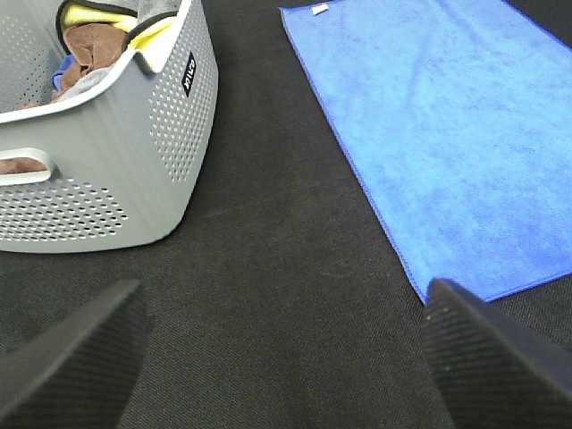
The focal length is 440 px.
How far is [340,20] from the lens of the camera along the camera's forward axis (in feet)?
2.32

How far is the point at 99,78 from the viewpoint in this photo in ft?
1.73

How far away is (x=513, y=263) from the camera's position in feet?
1.30

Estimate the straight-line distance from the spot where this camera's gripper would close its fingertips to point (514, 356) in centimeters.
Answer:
5.8

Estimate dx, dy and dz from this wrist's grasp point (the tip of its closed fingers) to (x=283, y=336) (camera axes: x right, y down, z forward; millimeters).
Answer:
(0, 90, 259)

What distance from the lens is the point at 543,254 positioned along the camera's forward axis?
39.7 centimetres

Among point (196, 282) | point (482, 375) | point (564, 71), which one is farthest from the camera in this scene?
point (564, 71)

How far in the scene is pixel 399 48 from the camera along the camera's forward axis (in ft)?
2.08

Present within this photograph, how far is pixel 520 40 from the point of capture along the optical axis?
60.5cm

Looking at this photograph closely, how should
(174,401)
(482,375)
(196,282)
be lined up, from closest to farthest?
(482,375) → (174,401) → (196,282)

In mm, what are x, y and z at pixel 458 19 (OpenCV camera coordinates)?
(257, -261, 660)

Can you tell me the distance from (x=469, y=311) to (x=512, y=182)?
406 mm

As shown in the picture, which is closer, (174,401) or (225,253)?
(174,401)

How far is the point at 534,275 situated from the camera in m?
0.39

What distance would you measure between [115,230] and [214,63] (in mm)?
276

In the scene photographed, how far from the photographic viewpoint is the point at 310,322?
0.39 metres

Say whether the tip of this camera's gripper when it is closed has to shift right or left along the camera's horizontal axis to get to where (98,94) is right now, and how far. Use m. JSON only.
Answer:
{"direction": "left", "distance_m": 0.133}

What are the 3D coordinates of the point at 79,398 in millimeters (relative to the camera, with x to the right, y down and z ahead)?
(-39, 38, 84)

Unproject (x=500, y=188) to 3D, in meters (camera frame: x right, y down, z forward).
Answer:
(0.220, -0.007, 0.451)

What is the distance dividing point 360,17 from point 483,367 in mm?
694

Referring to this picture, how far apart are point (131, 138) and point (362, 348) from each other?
256mm

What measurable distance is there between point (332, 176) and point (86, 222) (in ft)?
0.84

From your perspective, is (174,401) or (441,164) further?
(441,164)

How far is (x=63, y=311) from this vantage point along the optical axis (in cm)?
42.7

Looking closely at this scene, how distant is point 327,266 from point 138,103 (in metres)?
0.22

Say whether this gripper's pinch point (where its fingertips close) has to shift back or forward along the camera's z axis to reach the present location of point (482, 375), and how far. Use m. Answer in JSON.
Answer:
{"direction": "back", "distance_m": 0.029}

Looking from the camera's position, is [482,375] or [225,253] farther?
[225,253]
